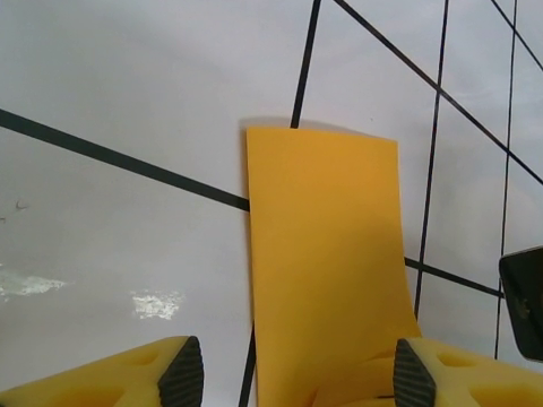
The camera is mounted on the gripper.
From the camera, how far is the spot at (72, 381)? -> approximately 0.074 m
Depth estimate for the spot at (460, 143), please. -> approximately 0.260 m
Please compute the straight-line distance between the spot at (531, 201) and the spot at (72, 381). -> approximately 0.348 m
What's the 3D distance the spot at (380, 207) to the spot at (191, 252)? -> approximately 0.098 m
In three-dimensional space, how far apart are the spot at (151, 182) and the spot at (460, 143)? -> approximately 0.198 m
